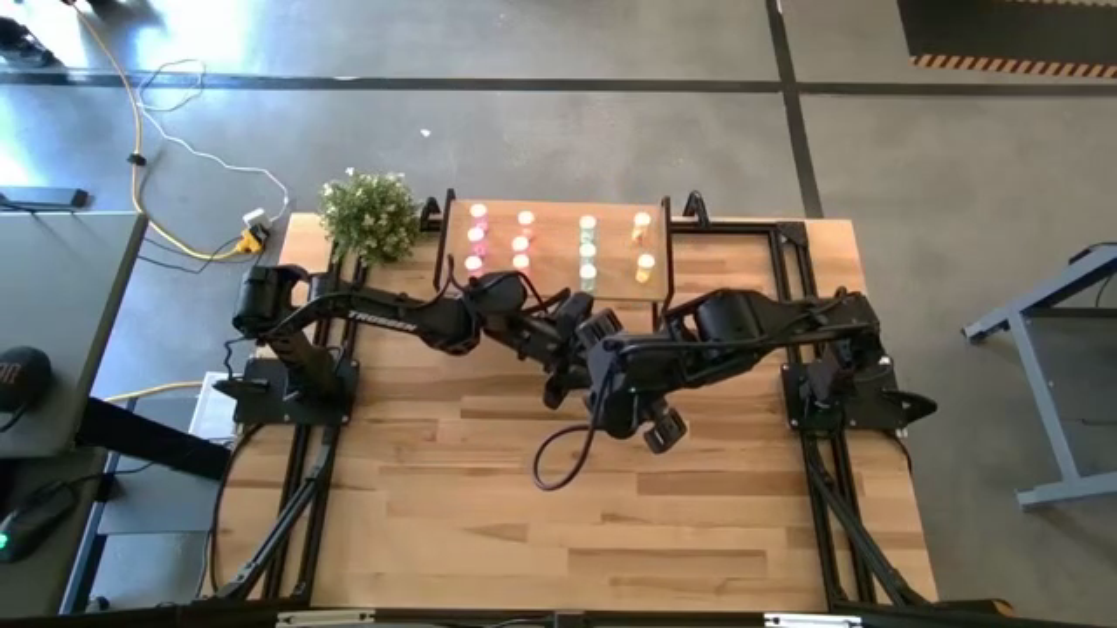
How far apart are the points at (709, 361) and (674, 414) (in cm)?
12.8
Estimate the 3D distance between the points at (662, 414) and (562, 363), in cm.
17.5
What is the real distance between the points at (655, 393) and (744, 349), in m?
0.131
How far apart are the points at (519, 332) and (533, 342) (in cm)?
2.5
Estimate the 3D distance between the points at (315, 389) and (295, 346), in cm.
14.8
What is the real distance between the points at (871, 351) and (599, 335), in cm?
31.4
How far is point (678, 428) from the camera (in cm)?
66.8
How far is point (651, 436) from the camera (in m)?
0.653
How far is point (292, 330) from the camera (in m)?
0.689
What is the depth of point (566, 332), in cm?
71.1
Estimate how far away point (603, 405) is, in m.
0.609
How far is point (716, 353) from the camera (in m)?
0.524
